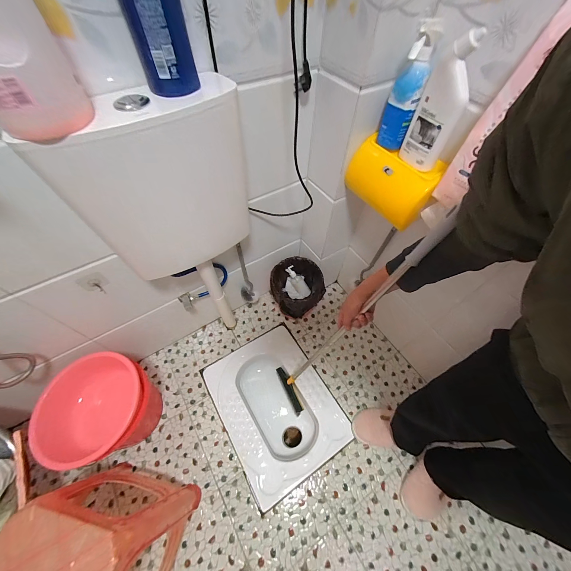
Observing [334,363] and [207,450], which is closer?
[207,450]

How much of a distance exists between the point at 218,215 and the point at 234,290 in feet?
1.781

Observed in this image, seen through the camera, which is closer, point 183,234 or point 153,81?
point 153,81

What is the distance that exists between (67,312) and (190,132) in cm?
62.6

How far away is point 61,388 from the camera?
754 mm

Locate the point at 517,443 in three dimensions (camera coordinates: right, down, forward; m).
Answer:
(0.400, 0.273, 0.428)

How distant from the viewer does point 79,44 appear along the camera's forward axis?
0.382 metres

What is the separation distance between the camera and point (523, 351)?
35.5 cm

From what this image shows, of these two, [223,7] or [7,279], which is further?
[7,279]

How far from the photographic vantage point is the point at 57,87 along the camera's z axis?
0.328 meters

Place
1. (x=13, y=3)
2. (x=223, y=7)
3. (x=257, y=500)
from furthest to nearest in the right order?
(x=257, y=500) > (x=223, y=7) > (x=13, y=3)

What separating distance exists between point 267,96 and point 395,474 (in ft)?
4.127

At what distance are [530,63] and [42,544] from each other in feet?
4.006

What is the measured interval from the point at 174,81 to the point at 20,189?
13.86 inches

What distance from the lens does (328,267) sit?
3.805 ft

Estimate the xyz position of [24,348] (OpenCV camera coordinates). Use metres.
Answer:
(-0.743, 0.180, 0.708)

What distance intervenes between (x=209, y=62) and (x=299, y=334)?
38.73 inches

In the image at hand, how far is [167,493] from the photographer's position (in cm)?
76.4

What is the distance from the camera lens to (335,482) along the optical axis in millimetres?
890

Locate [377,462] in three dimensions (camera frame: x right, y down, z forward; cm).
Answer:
(33.7, 64.9, 91.4)

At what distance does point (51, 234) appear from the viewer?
1.798 feet

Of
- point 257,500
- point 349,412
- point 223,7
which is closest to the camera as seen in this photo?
point 223,7

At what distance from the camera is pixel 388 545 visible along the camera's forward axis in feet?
2.595
